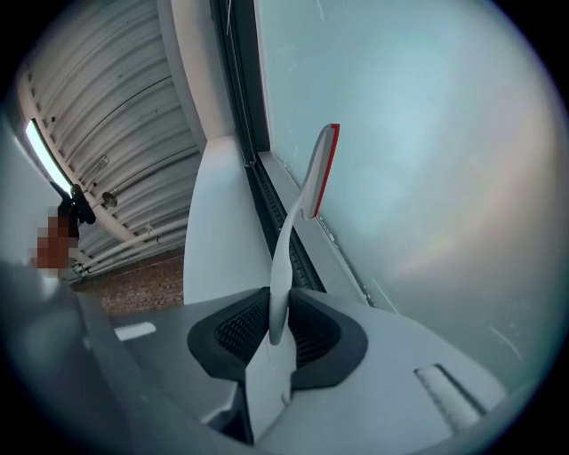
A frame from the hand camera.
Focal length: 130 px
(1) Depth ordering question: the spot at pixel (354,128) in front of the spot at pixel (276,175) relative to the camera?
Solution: Yes.
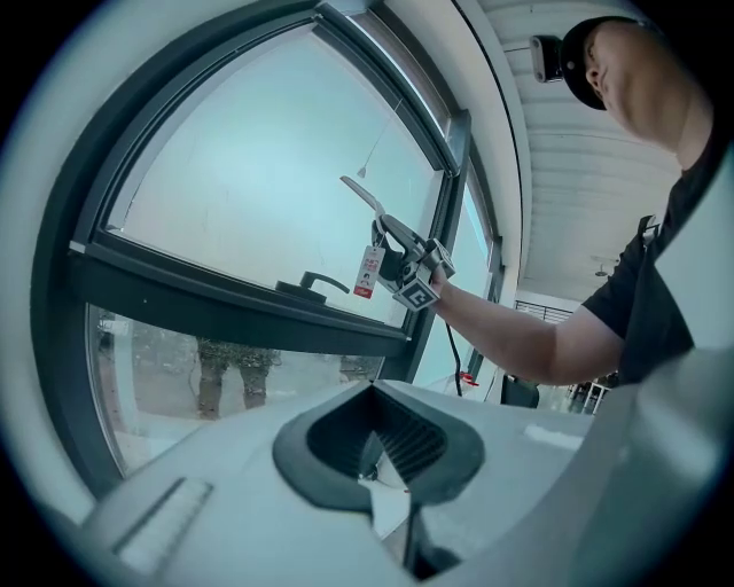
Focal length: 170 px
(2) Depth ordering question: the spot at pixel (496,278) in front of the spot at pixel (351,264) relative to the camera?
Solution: No.
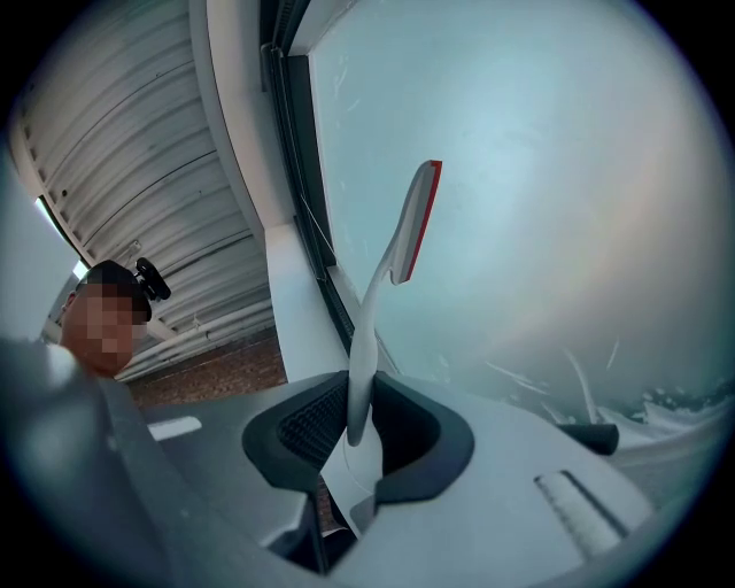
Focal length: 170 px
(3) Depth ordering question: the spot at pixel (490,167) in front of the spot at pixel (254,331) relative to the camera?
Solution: Yes.
